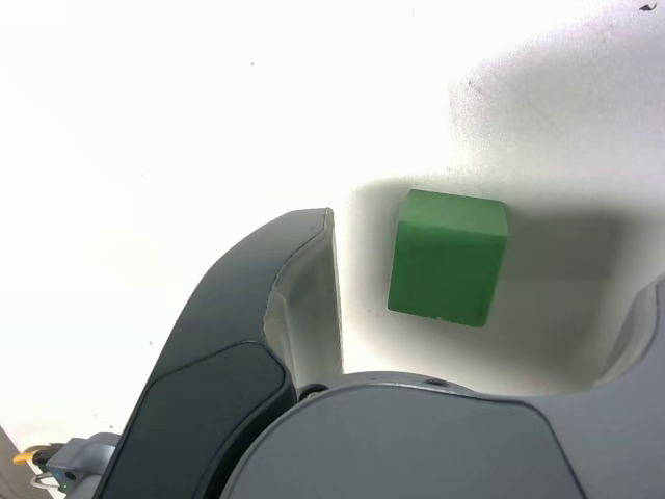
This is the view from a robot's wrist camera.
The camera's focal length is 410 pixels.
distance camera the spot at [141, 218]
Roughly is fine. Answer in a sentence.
Along the camera's viewing axis, the spot at [141, 218] is 241mm out.

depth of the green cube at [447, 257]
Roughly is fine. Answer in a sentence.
In camera coordinates, the green cube at [447, 257] has a depth of 151mm.

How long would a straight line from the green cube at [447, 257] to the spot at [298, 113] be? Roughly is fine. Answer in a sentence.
The spot at [298, 113] lies at a distance from the green cube at [447, 257] of about 93mm.

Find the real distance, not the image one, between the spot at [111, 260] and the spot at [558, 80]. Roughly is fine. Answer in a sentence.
In the real scene, the spot at [111, 260] and the spot at [558, 80] are separated by 265mm, point to point.

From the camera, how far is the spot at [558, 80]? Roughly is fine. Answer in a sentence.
The photo places the spot at [558, 80] at a depth of 149mm.

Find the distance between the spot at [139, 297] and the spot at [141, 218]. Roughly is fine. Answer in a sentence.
A string stretched from the spot at [139, 297] to the spot at [141, 218] would measure 61mm.

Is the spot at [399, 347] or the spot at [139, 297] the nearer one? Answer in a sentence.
Looking at the spot at [399, 347] and the spot at [139, 297], what sits nearer the lens is the spot at [399, 347].

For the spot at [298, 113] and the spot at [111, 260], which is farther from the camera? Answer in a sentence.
Given the spot at [298, 113] and the spot at [111, 260], the farther one from the lens is the spot at [111, 260].

